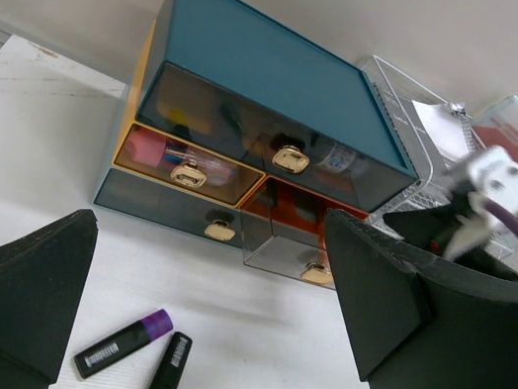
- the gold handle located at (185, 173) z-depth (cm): 43
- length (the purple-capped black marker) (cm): 11
